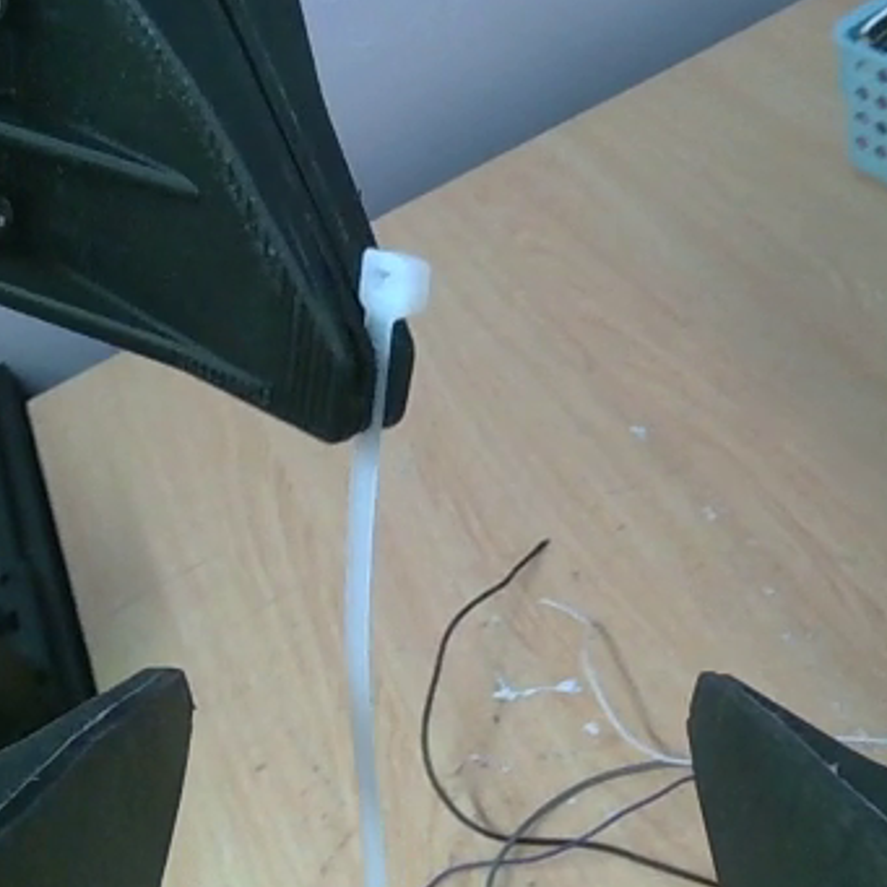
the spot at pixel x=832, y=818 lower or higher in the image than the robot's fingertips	lower
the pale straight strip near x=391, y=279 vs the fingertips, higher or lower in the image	higher
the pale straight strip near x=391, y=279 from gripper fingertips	5.9 cm
